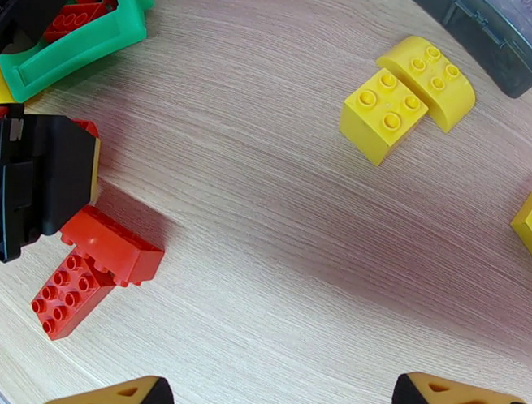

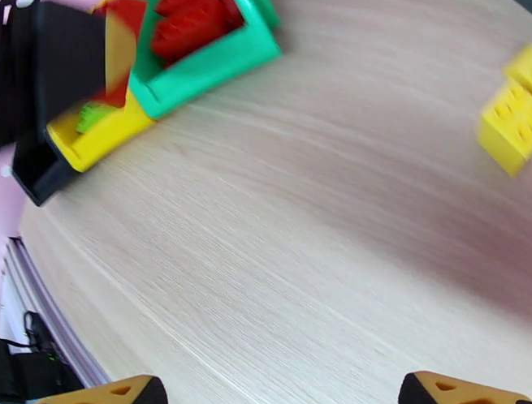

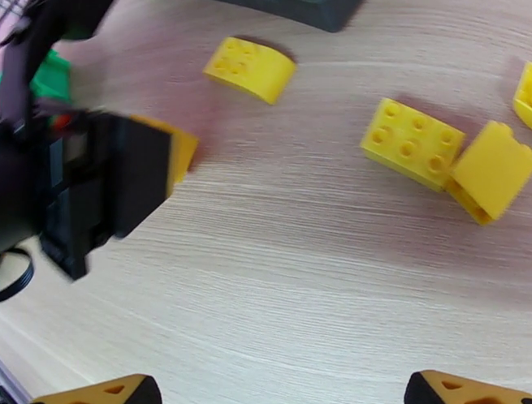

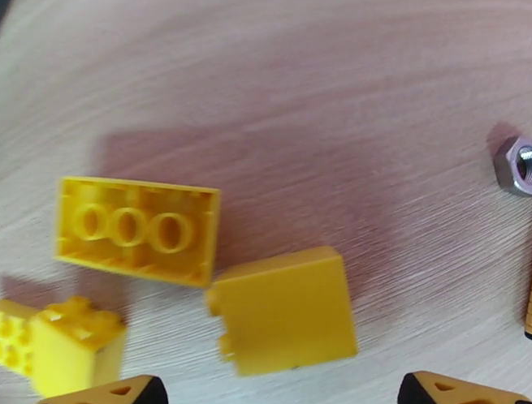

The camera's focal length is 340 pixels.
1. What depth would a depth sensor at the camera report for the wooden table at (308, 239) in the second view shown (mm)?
212 millimetres
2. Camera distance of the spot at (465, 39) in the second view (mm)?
182 millimetres
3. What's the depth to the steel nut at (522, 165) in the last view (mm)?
115 millimetres
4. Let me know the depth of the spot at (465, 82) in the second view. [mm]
178 millimetres
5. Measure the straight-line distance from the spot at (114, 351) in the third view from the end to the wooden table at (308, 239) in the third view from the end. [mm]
226 millimetres
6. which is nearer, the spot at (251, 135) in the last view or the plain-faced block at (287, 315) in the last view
The plain-faced block at (287, 315) in the last view
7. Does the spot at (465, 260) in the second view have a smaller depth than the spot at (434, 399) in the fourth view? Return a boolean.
False
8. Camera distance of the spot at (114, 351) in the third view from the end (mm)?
285 millimetres
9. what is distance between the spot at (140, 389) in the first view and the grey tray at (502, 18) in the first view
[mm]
239 millimetres
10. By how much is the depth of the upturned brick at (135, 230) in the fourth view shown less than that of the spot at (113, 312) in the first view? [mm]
82 millimetres
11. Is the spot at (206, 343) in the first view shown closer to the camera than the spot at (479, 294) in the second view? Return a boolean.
False
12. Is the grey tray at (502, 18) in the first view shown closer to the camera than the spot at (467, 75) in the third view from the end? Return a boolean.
True
